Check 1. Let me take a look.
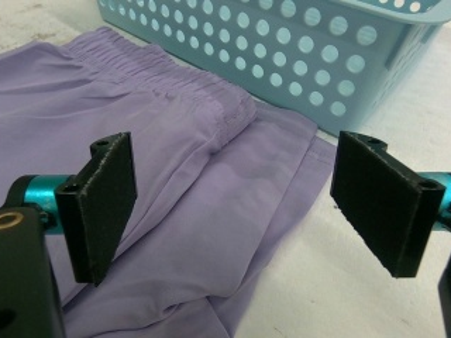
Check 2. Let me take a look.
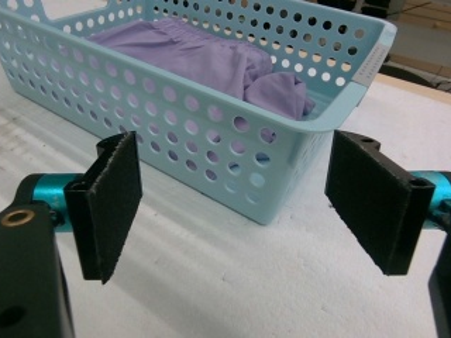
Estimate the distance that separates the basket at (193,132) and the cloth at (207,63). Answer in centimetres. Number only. 12.7
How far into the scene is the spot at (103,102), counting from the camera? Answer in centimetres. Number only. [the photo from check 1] 18.3
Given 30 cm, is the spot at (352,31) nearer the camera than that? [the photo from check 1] Yes.
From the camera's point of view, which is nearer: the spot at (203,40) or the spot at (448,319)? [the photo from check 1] spot at (448,319)
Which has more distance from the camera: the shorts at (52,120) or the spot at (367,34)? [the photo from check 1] shorts at (52,120)
